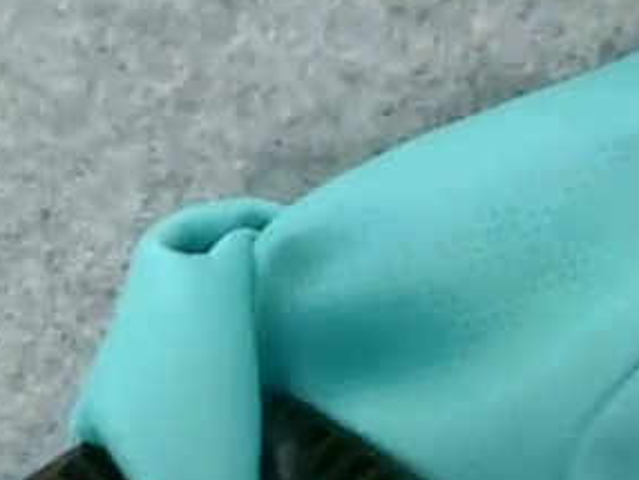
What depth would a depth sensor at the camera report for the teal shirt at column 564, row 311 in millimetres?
120 mm

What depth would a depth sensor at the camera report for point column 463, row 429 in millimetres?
120 mm

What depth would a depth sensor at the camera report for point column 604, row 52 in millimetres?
130 mm

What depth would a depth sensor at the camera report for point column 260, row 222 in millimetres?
127 mm

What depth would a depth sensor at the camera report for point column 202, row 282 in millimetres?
113 mm

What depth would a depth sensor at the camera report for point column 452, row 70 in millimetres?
129 mm

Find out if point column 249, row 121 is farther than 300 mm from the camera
no

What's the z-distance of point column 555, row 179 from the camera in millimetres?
117 mm

